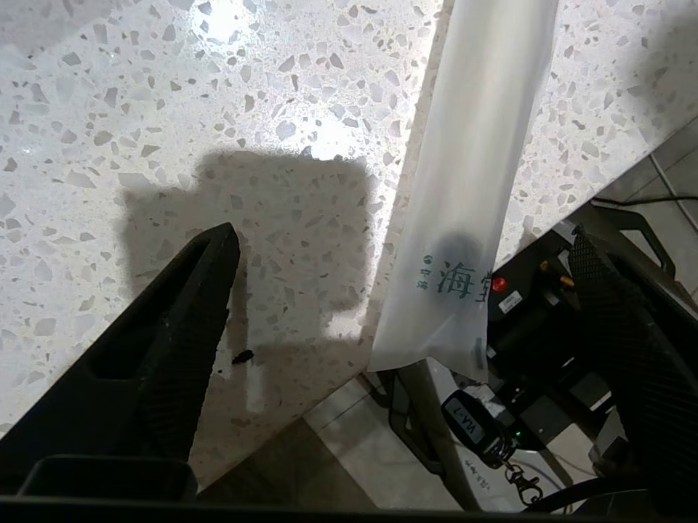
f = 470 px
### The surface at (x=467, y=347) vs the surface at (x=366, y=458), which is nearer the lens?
The surface at (x=467, y=347).

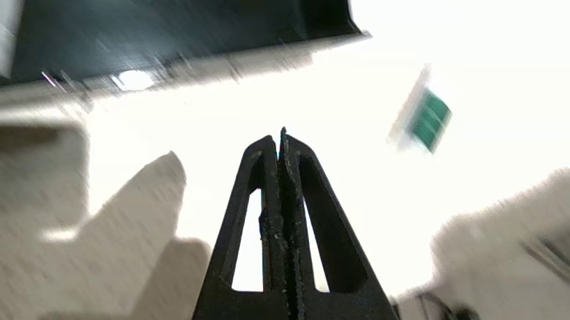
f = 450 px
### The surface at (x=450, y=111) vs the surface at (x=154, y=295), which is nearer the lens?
The surface at (x=154, y=295).

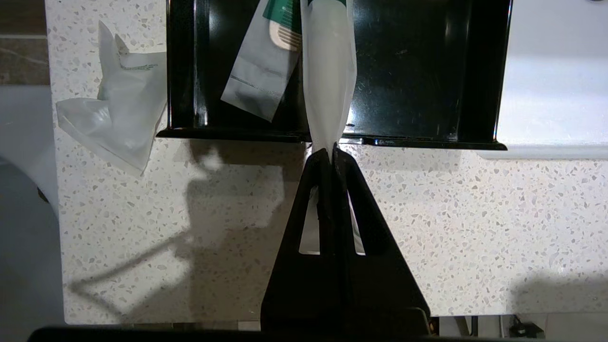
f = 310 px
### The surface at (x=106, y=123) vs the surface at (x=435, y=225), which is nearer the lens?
The surface at (x=106, y=123).

